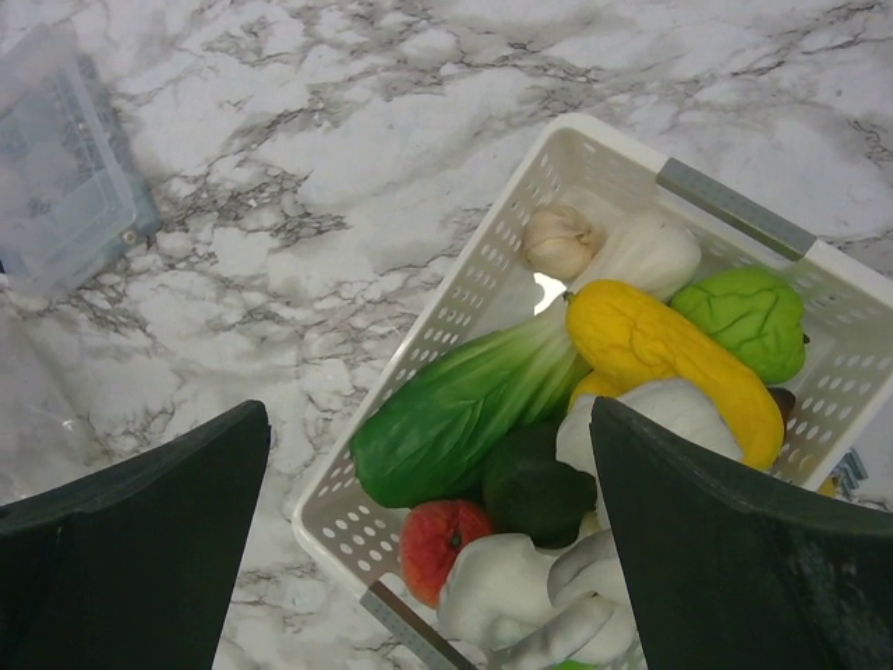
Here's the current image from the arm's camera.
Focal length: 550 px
Question: By how much should the gripper move forward to bring its tips level with the basket located at x=581, y=159 (cm)? Format: JSON
Answer: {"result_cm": 20.4}

Question: Please report the left/right offset of the basket located at x=581, y=159 from the gripper. I need it in cm. Format: JSON Positive means left.
Answer: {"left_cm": -8.4}

